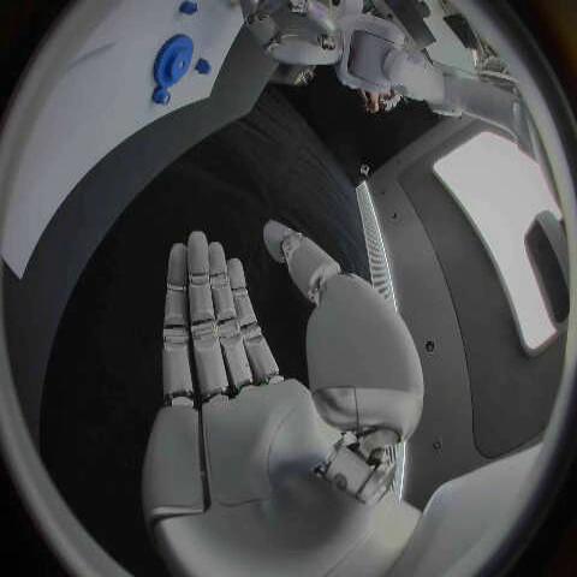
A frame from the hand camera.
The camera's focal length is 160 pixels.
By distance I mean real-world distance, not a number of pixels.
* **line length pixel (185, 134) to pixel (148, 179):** 12 cm
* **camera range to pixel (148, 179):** 22 cm
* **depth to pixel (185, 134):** 25 cm
